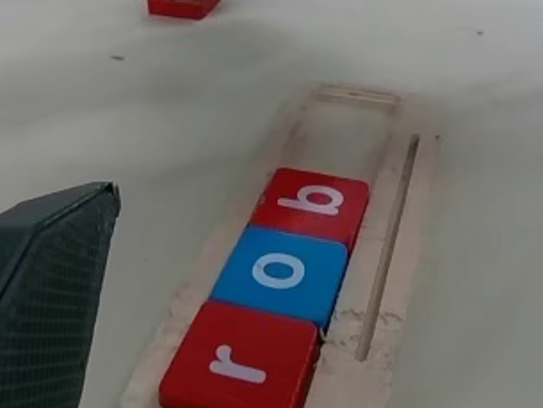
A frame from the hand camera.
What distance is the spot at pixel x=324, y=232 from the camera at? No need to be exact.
0.20 meters
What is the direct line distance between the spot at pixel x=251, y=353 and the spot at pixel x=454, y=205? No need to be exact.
0.09 meters
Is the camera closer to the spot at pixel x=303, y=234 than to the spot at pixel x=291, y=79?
yes
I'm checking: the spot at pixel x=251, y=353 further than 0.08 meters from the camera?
yes
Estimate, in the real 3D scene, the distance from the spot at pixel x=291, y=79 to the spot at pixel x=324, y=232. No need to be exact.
0.11 meters
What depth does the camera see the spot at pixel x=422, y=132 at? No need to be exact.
0.25 meters
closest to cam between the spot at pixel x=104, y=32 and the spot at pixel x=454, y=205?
the spot at pixel x=454, y=205
